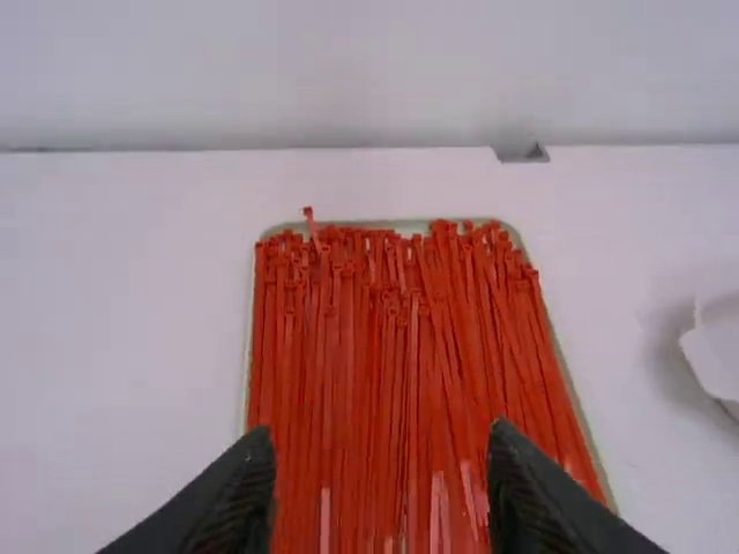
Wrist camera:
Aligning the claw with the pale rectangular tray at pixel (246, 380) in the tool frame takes 4.1 inches to the left and 6.0 inches down.
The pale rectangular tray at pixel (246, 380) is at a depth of 13.9 inches.
